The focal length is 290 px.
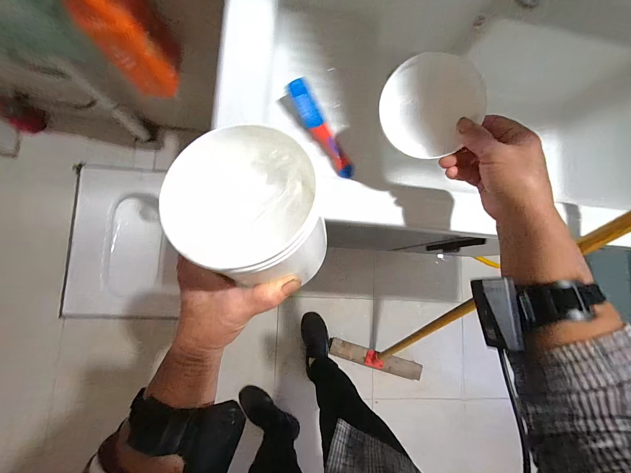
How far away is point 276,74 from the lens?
0.471 metres

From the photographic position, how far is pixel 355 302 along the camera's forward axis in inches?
44.66

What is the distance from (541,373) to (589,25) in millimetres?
583

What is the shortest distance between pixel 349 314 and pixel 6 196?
174.0cm

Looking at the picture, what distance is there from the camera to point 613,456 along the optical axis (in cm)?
20.2

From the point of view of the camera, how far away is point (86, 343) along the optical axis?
43.59 inches

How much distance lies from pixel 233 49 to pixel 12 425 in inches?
60.36

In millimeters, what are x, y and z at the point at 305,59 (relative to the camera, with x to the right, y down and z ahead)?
(-19, -307, 501)

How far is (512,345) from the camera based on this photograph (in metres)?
0.267

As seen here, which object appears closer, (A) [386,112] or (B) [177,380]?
(B) [177,380]

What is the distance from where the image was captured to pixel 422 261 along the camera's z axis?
1.094m

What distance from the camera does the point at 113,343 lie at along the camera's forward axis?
1143 mm

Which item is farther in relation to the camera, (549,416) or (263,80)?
(263,80)

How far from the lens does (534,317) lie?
0.271 meters

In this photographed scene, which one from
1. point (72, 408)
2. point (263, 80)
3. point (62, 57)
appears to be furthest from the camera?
point (72, 408)

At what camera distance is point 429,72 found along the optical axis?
0.333 m

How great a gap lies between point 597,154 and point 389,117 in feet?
1.559

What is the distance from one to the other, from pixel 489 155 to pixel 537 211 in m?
0.073

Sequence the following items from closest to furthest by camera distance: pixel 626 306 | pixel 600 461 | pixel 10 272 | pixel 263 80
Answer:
pixel 600 461
pixel 263 80
pixel 626 306
pixel 10 272

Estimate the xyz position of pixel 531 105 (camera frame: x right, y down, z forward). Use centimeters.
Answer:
(44.1, -26.7, 59.9)

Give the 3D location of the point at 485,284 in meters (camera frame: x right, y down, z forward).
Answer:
(0.165, 0.047, 0.283)

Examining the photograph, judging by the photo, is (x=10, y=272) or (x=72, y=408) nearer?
(x=72, y=408)

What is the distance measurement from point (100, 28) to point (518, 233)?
31.62 inches
